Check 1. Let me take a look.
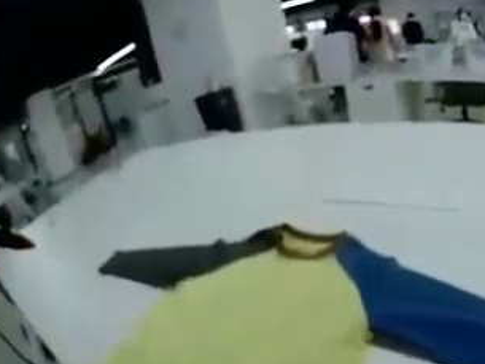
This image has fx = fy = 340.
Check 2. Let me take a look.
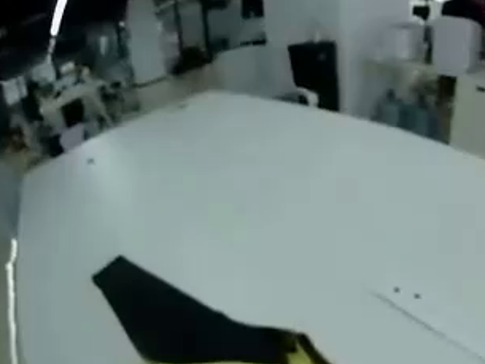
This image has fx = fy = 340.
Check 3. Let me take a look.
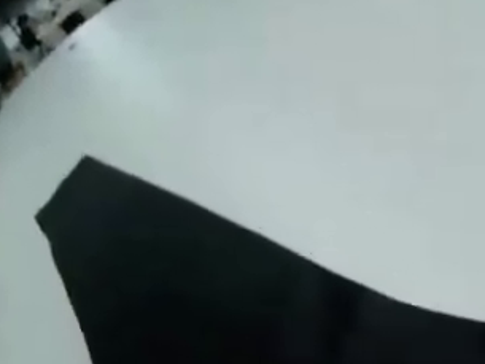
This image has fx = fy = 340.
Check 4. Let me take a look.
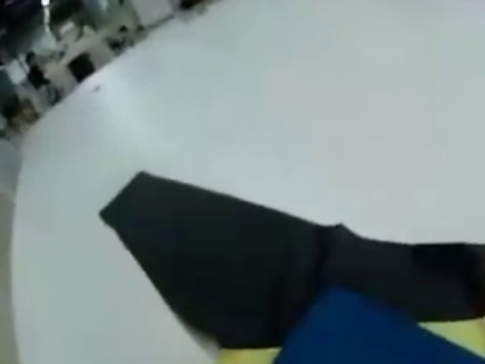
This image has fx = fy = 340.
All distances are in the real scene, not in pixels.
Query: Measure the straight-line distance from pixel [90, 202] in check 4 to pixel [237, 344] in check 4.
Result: ~37.0 centimeters
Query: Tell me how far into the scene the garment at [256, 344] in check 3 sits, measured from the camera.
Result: ~14.3 centimeters
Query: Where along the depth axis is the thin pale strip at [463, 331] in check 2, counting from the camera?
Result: ~35.7 centimeters
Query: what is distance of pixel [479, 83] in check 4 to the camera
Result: ~35.1 centimeters
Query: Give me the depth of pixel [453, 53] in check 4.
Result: ~43.1 centimeters
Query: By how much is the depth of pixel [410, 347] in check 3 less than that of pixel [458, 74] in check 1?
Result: 190.3 centimeters
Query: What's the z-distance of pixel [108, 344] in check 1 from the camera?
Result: ~49.4 centimeters
